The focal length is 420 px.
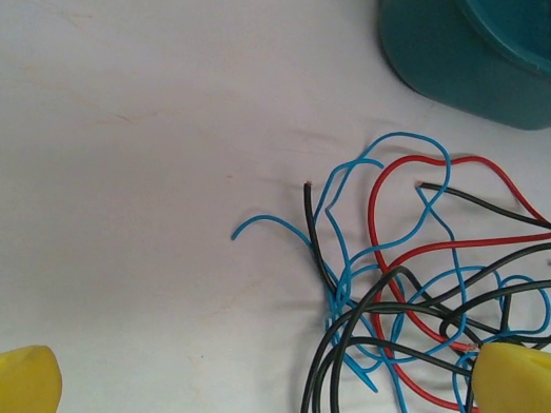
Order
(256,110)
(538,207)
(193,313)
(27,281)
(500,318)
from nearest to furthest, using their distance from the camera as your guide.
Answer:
(27,281)
(193,313)
(256,110)
(500,318)
(538,207)

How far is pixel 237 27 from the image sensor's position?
0.205m

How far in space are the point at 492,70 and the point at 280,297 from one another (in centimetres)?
14.5

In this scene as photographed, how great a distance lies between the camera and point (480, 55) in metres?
0.190

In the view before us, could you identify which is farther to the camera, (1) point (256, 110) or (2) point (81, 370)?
(1) point (256, 110)

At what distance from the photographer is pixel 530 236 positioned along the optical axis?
24.4 cm

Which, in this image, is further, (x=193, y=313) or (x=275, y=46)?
(x=275, y=46)

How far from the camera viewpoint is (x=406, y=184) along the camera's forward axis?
8.92 inches

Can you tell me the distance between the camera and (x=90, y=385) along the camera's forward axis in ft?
0.488

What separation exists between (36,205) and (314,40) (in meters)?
0.158

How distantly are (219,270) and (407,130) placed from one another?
13.3cm

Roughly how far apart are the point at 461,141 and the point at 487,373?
187 mm

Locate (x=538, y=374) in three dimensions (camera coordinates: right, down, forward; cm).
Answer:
(4.7, 3.0, 7.6)

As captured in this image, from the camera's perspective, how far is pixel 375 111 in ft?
0.750

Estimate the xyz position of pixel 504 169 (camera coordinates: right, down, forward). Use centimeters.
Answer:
(14.0, -2.3, 25.9)

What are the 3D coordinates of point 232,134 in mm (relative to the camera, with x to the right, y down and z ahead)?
(-20, -33, 192)

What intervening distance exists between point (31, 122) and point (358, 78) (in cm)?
16.2

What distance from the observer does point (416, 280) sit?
208 millimetres

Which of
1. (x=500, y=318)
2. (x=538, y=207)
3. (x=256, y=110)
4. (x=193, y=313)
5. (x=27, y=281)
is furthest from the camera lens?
(x=538, y=207)

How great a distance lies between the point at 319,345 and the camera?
183mm

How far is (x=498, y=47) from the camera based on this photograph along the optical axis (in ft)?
0.592

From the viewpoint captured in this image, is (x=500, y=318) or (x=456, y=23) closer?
(x=456, y=23)

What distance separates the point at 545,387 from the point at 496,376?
14mm
